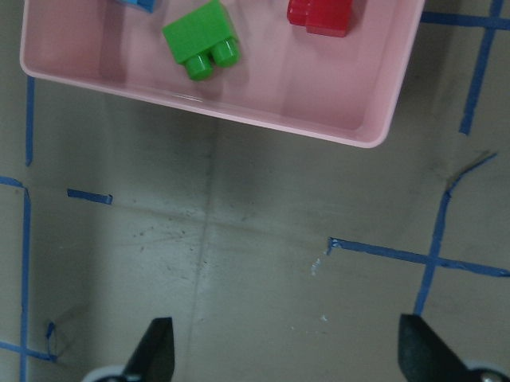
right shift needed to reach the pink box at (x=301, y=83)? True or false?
True

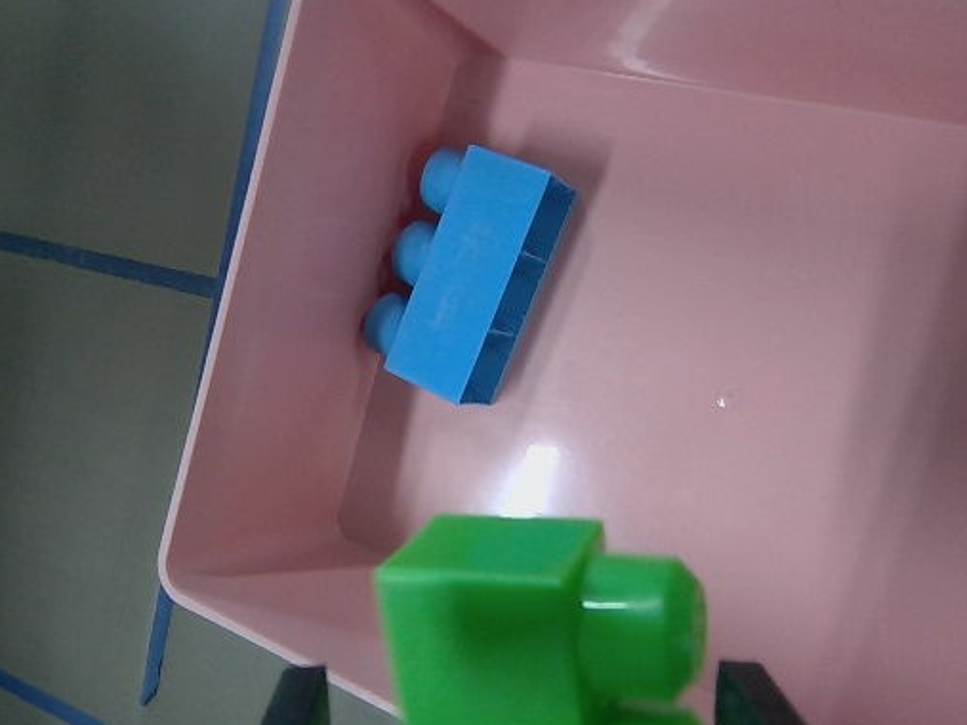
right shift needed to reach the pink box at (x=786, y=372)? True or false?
True

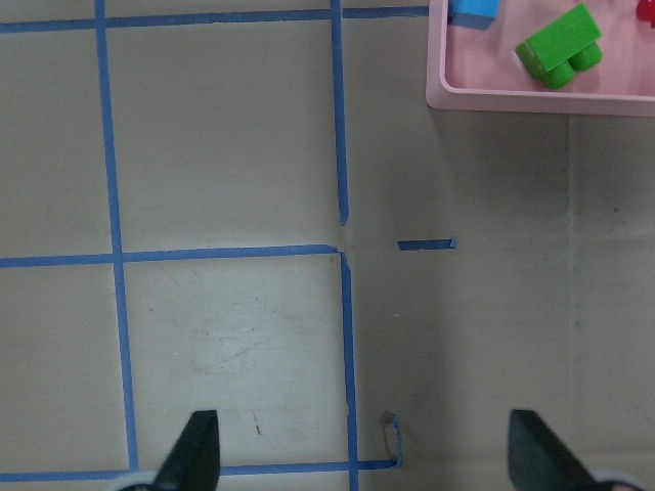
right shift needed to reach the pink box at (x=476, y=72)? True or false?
True

